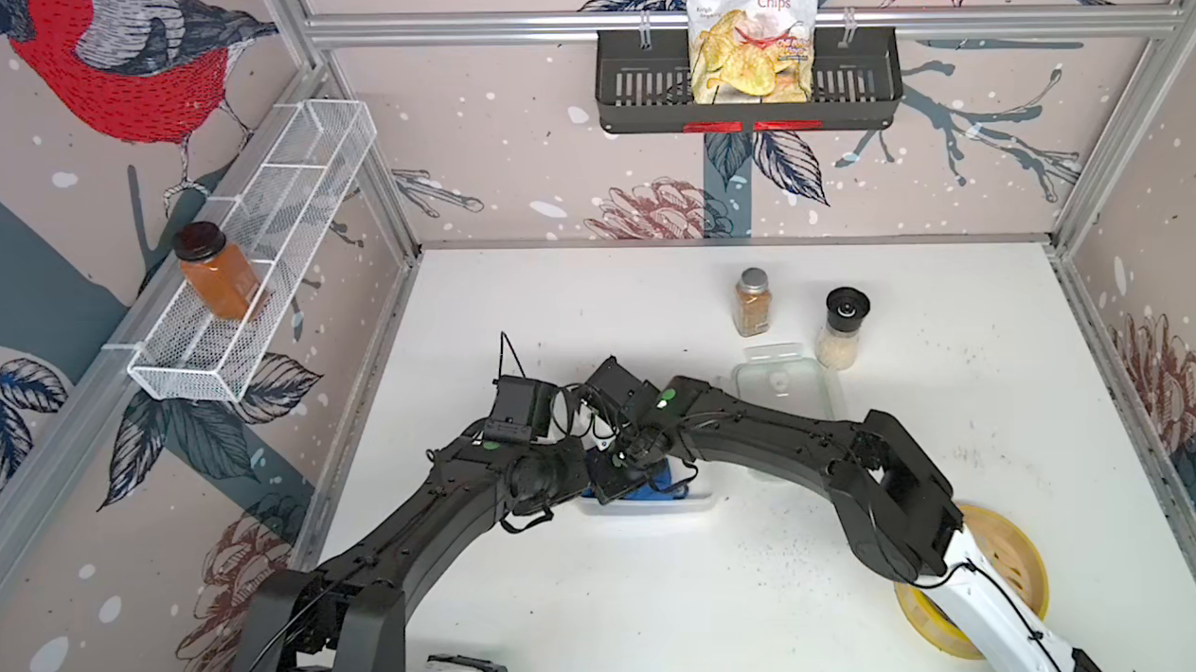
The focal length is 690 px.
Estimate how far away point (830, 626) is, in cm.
82.8
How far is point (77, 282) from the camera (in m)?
0.63
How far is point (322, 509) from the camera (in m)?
0.98
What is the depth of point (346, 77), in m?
1.02
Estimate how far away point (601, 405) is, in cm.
77.1
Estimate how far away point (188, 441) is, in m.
0.76
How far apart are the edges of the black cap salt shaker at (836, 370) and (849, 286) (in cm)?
13.6
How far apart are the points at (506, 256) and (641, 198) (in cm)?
26.0
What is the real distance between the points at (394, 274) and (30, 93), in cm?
67.3
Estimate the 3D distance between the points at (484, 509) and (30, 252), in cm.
45.3
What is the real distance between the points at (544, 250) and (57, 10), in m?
0.71
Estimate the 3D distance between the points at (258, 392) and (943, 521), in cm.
82.8
